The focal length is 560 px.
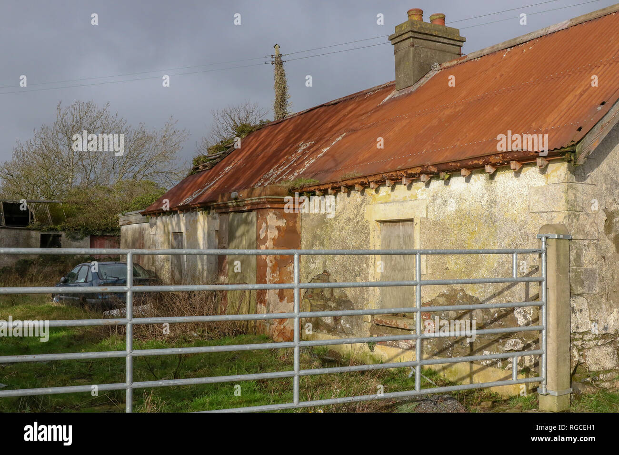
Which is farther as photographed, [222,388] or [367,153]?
[367,153]

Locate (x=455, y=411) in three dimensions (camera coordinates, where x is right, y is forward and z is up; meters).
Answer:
(1.38, 5.34, -1.75)

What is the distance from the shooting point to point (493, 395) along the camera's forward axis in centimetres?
646

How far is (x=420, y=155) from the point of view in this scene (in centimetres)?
787

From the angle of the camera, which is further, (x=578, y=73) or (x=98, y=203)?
(x=98, y=203)

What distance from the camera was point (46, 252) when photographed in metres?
3.87

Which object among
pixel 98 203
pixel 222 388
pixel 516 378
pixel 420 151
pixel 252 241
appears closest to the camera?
pixel 516 378

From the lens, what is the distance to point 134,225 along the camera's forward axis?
18.4 m

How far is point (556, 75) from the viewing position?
25.0 ft

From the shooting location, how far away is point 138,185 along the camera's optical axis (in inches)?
1048

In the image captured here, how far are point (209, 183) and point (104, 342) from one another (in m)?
6.17

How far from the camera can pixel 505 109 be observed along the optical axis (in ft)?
25.3

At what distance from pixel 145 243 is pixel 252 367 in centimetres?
1066

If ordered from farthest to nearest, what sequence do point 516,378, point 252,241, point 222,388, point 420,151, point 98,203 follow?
point 98,203, point 252,241, point 420,151, point 222,388, point 516,378

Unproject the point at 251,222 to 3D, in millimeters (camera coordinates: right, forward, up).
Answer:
(-1093, 10547, 103)

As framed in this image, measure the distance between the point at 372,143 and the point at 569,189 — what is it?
4212 millimetres

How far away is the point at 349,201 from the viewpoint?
30.3 ft

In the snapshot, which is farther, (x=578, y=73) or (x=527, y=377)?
(x=578, y=73)

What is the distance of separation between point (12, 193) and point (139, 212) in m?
13.7

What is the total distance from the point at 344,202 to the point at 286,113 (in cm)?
2193

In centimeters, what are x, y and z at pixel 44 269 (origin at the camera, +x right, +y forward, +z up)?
(-1044, 2217, -166)

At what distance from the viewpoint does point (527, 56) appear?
29.1 feet
